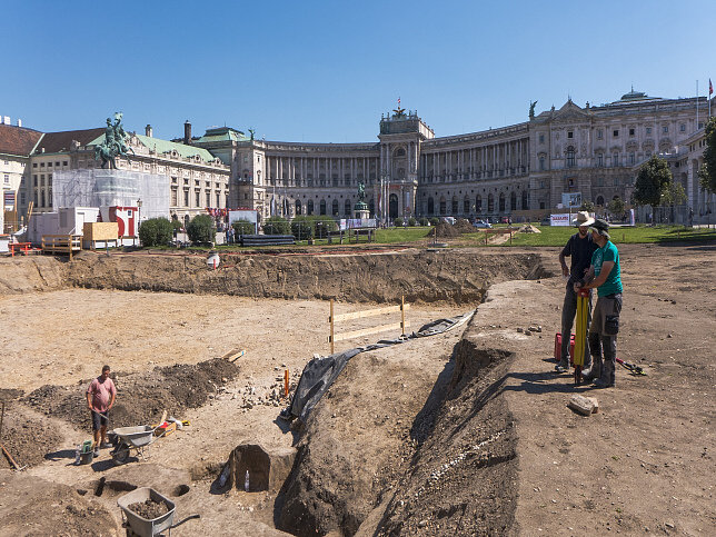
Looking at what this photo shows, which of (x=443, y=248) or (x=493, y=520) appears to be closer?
(x=493, y=520)

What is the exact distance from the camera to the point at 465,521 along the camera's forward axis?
205 inches

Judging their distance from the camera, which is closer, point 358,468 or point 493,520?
point 493,520

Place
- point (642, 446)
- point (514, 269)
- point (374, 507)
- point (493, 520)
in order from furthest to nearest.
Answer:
point (514, 269), point (374, 507), point (642, 446), point (493, 520)

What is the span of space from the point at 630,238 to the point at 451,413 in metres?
34.7

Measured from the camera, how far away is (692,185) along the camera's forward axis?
58781 millimetres

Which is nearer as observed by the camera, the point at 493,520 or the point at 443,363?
the point at 493,520

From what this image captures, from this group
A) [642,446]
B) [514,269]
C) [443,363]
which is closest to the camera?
[642,446]

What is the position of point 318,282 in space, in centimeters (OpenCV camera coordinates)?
(-267, 98, 3425)

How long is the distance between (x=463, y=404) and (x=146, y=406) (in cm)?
964

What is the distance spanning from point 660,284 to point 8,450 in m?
22.4

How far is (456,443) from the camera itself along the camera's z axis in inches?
282

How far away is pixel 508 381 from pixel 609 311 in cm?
190

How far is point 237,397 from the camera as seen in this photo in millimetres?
15539

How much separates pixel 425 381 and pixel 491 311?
3.68 meters

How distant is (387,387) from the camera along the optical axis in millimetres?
11688

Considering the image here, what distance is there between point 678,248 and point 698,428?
28571 millimetres

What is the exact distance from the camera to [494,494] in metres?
5.33

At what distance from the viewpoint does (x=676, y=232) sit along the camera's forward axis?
39.5m

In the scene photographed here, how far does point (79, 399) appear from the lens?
47.1ft

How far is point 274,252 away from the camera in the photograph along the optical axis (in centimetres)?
3938

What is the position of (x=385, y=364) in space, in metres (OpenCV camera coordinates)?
(0.69, 2.41, 12.73)

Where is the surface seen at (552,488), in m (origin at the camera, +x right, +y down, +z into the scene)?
(2.00, 2.27, 5.21)
